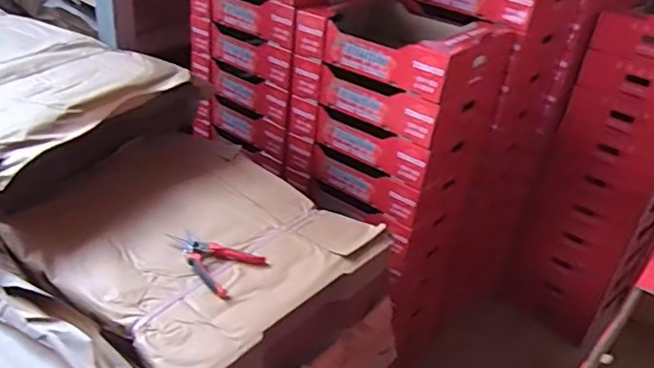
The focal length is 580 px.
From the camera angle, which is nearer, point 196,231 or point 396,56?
point 196,231

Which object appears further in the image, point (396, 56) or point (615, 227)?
point (615, 227)

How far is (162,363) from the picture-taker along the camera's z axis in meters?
0.796

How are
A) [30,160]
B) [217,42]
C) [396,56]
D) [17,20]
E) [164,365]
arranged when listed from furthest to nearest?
[217,42] > [17,20] > [396,56] > [30,160] > [164,365]

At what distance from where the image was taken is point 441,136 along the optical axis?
1.277 metres

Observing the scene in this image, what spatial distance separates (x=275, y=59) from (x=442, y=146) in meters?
0.467

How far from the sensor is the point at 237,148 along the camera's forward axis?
1.365m

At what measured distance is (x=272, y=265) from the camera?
1006 millimetres

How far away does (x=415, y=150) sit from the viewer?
1.258 metres

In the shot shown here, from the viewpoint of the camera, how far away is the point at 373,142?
53.80 inches

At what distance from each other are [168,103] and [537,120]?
1034mm

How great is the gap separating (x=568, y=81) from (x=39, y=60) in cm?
137.4

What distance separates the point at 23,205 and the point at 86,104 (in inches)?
9.00

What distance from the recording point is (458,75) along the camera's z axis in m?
1.199

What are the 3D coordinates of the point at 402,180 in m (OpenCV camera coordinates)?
(0.169, -0.007, 1.335)

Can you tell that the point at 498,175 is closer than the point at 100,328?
No

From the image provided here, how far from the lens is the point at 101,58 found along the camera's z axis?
127.8 centimetres

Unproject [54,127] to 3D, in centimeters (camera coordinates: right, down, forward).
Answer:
(-50.3, -10.3, 104.1)

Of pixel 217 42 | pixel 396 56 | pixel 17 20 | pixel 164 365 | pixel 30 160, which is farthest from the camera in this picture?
pixel 217 42

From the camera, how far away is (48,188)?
1.087 metres

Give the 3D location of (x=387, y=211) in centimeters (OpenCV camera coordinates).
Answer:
(14.1, 6.7, 137.2)

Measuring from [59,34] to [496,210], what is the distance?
1323 mm

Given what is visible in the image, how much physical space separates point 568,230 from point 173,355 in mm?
1419
